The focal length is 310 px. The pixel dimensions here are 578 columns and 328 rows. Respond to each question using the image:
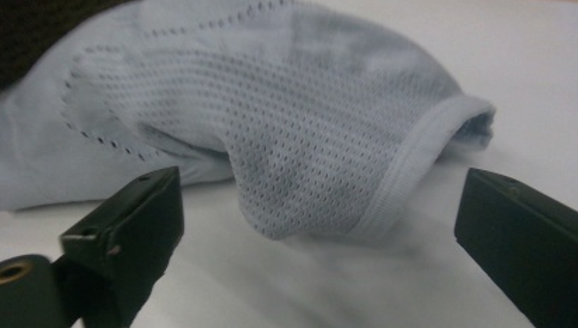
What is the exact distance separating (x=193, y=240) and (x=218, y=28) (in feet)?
0.367

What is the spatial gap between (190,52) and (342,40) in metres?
0.063

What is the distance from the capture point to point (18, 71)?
29.8 centimetres

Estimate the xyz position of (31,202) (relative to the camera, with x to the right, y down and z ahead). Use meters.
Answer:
(-0.153, 0.023, 0.180)

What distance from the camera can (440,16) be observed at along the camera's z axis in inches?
11.35

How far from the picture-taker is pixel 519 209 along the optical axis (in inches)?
2.77

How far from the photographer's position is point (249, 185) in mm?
124

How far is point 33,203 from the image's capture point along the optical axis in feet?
0.594

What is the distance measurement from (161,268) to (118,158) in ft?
0.311

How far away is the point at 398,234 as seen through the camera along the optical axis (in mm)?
159

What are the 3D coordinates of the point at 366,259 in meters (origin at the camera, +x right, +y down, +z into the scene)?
(0.039, 0.048, 0.153)

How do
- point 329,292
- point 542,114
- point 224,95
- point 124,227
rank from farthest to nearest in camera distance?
point 542,114
point 329,292
point 224,95
point 124,227

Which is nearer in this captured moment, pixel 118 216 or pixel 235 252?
pixel 118 216

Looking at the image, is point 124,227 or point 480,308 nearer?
point 124,227

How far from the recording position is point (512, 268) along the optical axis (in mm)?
73

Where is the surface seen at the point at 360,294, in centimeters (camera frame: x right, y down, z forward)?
(3.4, 6.1, 14.3)

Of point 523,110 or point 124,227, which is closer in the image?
point 124,227

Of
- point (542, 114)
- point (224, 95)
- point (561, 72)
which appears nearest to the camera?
point (224, 95)

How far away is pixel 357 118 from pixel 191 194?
0.117m

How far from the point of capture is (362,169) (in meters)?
0.123

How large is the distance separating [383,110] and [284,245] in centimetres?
8.6

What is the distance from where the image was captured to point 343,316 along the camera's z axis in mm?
138

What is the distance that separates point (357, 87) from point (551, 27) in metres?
0.245
